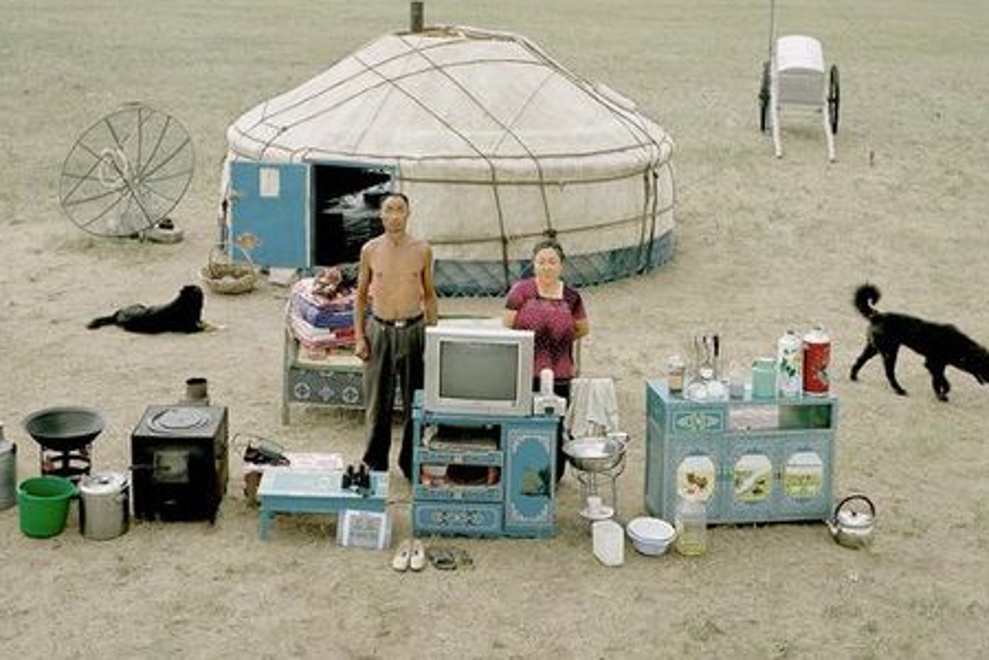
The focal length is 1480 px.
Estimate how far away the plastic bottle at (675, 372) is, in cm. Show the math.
Opposite edges: (675, 354), (675, 394)
Real size ≈ 21.0 cm
Size in the image = 394 − 354 = 40 px
Depth = focal length × real size / size in the image = 1480 × 21.0 / 40 = 777.0 cm
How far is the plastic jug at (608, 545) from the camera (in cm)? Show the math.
Opposite edges: (608, 518), (608, 566)
Real size ≈ 24.9 cm
Size in the image = 566 − 518 = 48 px
Depth = focal length × real size / size in the image = 1480 × 24.9 / 48 = 767.8 cm
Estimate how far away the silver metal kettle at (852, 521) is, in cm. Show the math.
Opposite edges: (852, 493), (852, 548)
Real size ≈ 29.5 cm
Size in the image = 548 − 493 = 55 px
Depth = focal length × real size / size in the image = 1480 × 29.5 / 55 = 793.8 cm
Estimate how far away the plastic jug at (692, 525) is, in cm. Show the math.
Opposite edges: (690, 494), (691, 556)
Real size ≈ 32.8 cm
Size in the image = √((691 − 690)² + (556 − 494)²) = 62 px
Depth = focal length × real size / size in the image = 1480 × 32.8 / 62 = 783.0 cm
